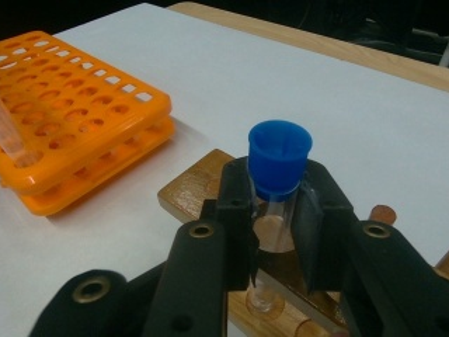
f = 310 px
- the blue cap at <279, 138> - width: 1.3 cm
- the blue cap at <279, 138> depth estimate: 7.2 cm
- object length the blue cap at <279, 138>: 2.0 cm
